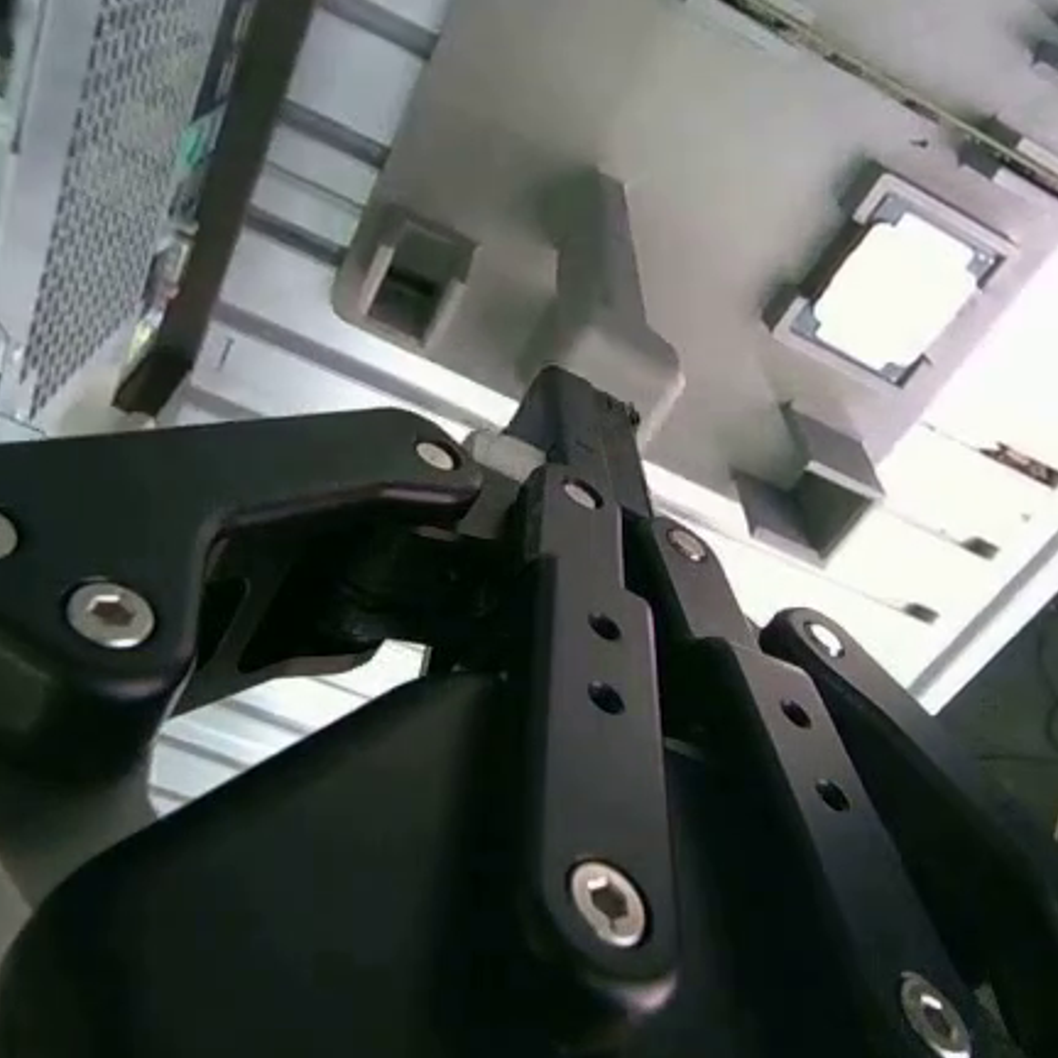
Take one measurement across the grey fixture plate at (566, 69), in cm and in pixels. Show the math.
Actual span ~ 21.6 cm
Edge pixels: (449, 16), (1027, 279)
Span in the image = sqrt((1027 - 449)**2 + (279 - 16)**2) = 635 px
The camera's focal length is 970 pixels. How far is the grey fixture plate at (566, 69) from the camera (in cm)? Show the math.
Depth = focal length * actual span / span in the image = 970 * 21.6 / 635 = 33.0 cm
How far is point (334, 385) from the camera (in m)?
0.379
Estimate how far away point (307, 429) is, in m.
0.110
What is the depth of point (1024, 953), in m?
0.087
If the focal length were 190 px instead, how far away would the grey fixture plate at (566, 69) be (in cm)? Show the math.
Depth = focal length * actual span / span in the image = 190 * 21.6 / 635 = 6.5 cm
